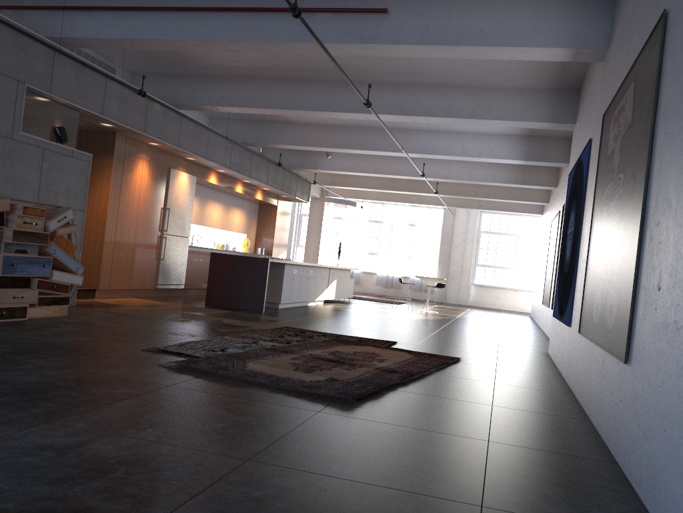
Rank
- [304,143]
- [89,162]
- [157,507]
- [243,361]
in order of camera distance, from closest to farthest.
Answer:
1. [157,507]
2. [243,361]
3. [89,162]
4. [304,143]

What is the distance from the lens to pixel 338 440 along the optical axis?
10.8ft

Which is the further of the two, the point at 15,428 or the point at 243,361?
the point at 243,361

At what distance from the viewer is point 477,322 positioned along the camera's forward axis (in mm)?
13974

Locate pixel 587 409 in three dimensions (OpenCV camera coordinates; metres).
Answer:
(1.79, 1.13, 4.77)

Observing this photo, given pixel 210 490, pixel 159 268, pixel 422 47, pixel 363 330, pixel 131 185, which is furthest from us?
pixel 159 268

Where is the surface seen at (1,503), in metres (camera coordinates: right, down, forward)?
(-1.29, 0.83, 2.09)

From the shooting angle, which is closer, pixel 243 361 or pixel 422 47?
pixel 243 361

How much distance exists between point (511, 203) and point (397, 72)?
12233mm

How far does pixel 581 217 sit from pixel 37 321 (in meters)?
6.09

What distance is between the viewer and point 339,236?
24606 millimetres

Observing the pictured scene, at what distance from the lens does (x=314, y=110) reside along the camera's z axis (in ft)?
32.1

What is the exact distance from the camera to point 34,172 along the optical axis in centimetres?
738

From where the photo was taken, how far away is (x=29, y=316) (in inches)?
258

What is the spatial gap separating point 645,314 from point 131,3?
22.9ft

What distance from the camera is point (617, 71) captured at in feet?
17.1

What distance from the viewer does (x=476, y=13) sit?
249 inches

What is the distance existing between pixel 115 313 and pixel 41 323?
1.61 metres

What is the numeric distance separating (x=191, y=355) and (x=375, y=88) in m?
5.85

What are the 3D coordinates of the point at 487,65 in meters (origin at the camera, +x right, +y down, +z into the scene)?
(1.67, -2.83, 8.20)

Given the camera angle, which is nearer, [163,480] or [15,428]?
[163,480]

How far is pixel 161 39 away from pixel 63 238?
268 cm

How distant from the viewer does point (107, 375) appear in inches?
167
